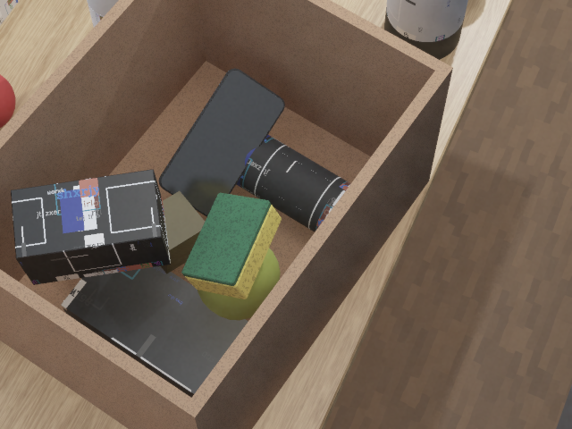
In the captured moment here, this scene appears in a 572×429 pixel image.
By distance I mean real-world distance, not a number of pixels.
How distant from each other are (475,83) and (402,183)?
0.758 ft

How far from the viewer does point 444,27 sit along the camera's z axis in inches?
52.34

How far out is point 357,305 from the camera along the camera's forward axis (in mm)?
1254

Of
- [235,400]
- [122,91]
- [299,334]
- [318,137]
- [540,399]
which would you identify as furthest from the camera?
[540,399]

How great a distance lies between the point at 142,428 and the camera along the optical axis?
1149mm

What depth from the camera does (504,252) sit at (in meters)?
2.077

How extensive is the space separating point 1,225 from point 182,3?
294 mm

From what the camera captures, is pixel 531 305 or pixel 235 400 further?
pixel 531 305

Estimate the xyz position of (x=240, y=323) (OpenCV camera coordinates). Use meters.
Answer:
(-0.044, 0.106, 1.197)

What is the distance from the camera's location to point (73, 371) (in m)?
1.130

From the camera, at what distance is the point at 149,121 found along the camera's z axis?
1337mm

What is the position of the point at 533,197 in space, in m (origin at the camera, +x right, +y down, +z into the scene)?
(0.428, -0.029, 2.123)

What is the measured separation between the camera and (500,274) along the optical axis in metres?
2.059

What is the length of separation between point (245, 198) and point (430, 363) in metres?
0.935

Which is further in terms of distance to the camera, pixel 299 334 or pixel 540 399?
pixel 540 399

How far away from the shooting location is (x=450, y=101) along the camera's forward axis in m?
1.362

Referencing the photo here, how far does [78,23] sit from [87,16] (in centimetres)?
1.4

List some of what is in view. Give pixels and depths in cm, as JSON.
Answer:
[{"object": "phone", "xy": [222, 140], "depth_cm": 125.4}, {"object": "sponge", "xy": [231, 245], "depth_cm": 110.9}]
